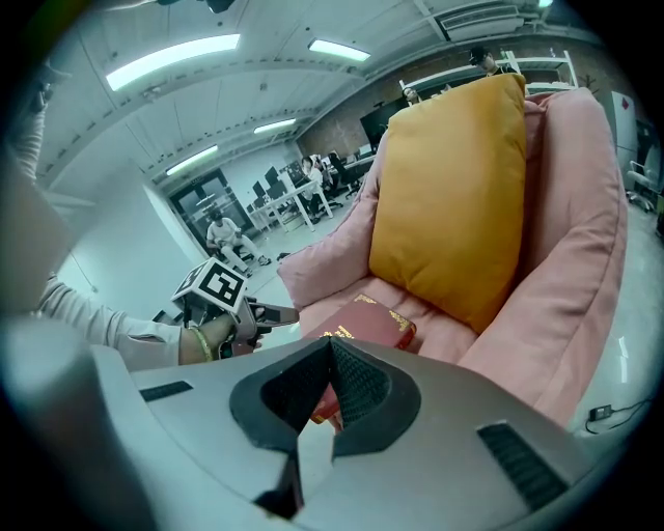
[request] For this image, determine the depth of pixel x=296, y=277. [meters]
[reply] Around 0.446 meters.
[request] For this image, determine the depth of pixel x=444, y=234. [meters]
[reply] Around 0.239 meters.
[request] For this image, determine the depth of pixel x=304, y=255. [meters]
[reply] Around 0.453 meters.
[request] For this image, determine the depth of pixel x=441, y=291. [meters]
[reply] Around 0.262 meters.
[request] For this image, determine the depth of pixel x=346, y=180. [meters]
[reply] Around 3.325 meters.
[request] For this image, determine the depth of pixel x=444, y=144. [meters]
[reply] Around 0.212 meters.
